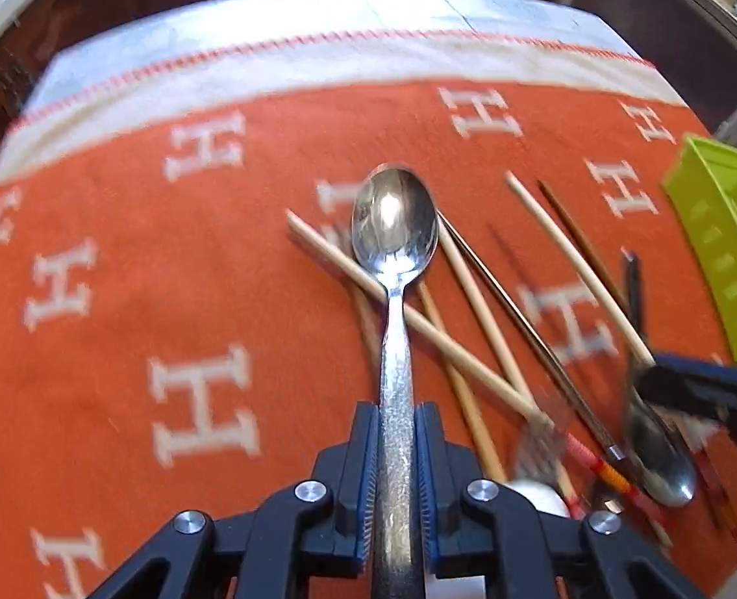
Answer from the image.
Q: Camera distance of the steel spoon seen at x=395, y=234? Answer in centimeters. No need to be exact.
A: 17 centimeters.
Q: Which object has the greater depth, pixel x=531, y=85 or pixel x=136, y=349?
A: Pixel x=531, y=85.
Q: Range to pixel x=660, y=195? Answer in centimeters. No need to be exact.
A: 22 centimeters.
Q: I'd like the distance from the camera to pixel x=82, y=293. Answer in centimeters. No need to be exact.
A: 17 centimeters.
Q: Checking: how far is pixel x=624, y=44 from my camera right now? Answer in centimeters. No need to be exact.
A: 35 centimeters.
